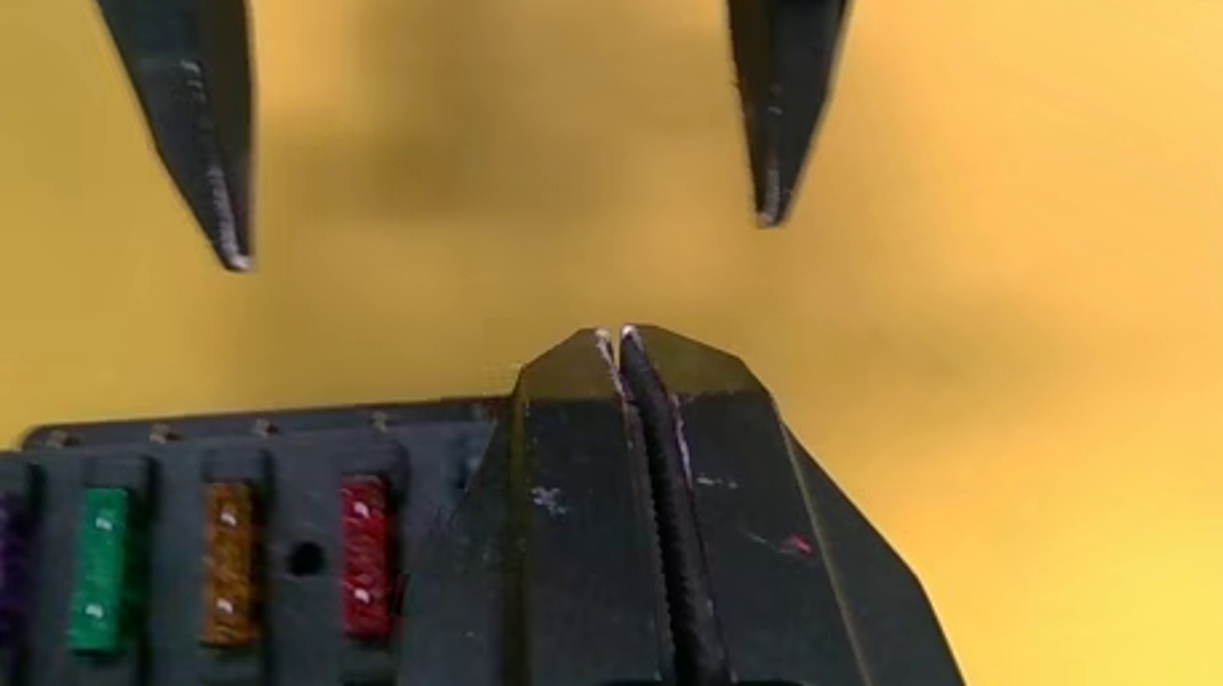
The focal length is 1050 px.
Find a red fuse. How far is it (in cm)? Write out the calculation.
Location: (369, 580)
Edge pixels: (367, 476), (367, 636)
Apparent size = 636 - 476 = 160 px
Actual size ≈ 2.1 cm
Depth = focal length * actual size / apparent size = 1050 * 2.1 / 160 = 13.8 cm
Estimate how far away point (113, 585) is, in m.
0.135
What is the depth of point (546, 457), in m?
0.071
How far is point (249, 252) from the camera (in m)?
0.142
